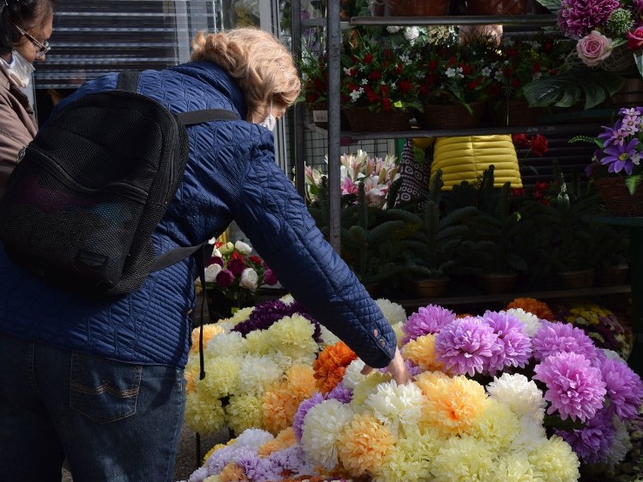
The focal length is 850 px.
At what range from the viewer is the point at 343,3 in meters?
6.36

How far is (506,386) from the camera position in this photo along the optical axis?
6.76 feet

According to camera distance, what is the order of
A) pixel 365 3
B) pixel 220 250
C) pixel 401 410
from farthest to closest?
pixel 365 3
pixel 220 250
pixel 401 410

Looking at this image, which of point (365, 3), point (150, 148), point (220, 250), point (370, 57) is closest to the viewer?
point (150, 148)

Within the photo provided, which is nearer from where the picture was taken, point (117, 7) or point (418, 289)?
point (418, 289)

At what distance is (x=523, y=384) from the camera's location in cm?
207

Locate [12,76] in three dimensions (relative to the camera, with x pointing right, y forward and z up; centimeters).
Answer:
(-82, 227, 44)

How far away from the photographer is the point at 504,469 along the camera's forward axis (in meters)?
1.87

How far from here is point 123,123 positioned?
1582 millimetres

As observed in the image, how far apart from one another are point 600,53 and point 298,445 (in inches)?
75.4

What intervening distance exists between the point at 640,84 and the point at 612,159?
20.9 inches

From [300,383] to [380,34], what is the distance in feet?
6.72

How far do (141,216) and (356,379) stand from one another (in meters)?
0.83

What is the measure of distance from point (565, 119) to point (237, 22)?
9.62 ft

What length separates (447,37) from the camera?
13.1ft

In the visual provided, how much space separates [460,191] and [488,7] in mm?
899

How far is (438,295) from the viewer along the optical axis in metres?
3.80

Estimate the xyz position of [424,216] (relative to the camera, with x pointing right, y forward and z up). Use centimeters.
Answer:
(48, 395, 11)

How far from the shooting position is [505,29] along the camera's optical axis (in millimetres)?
4537

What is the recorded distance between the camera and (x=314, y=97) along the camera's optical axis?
13.0 feet

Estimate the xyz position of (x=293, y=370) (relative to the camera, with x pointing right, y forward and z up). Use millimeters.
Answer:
(-89, 2723, -412)
